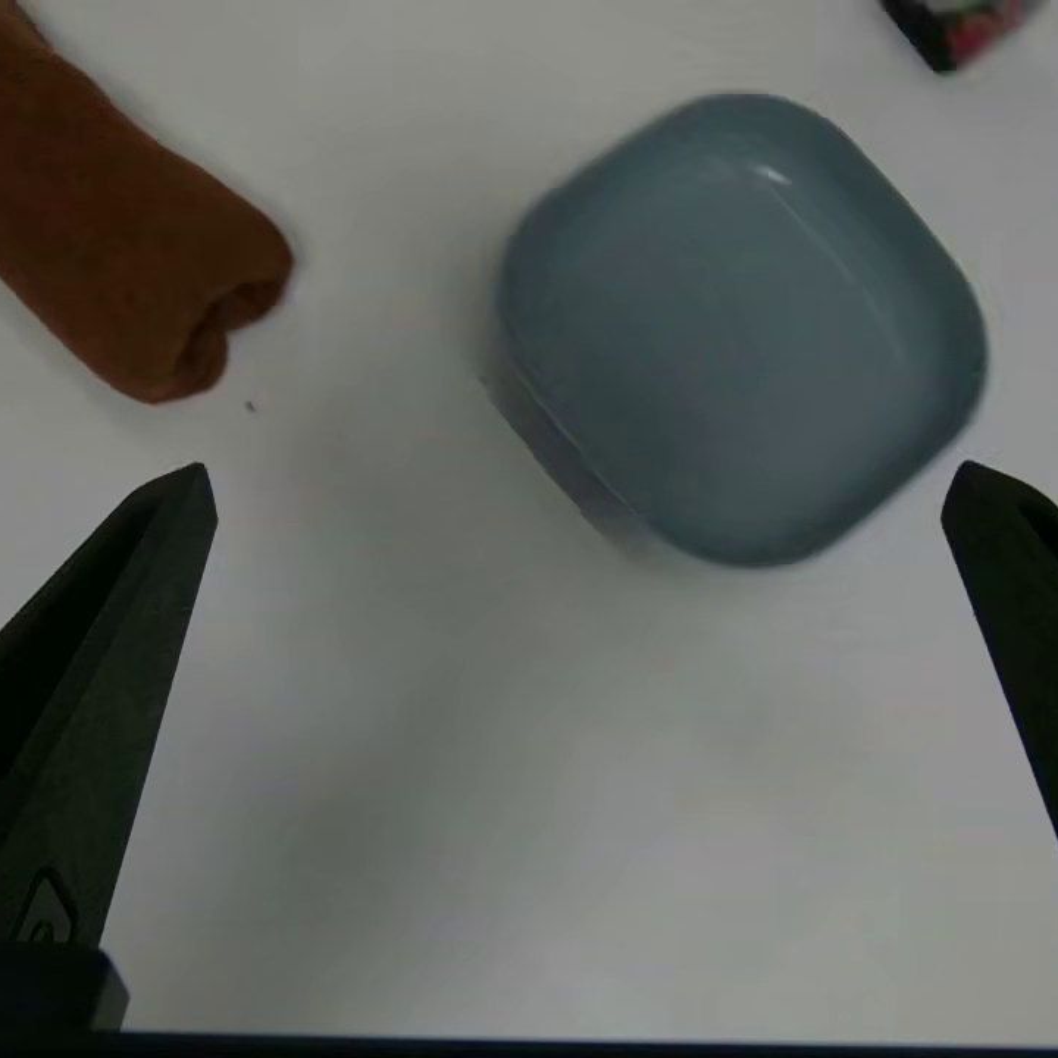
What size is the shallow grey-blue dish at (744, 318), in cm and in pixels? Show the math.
Physical size ≈ 13.6 cm
Edge pixels: (599, 159), (878, 504)
Apparent size = sqrt((878 - 599)^2 + (504 - 159)^2) = 444 px
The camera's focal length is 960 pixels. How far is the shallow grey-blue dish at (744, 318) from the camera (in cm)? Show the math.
Distance from the camera = focal length * physical size / apparent size = 960 * 13.6 / 444 = 29.4 cm
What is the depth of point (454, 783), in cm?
27.4
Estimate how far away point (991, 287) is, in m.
0.326
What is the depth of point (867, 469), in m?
0.296
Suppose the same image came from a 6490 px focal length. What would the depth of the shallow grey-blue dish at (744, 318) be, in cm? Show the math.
Distance from the camera = focal length * physical size / apparent size = 6490 * 13.6 / 444 = 198.8 cm
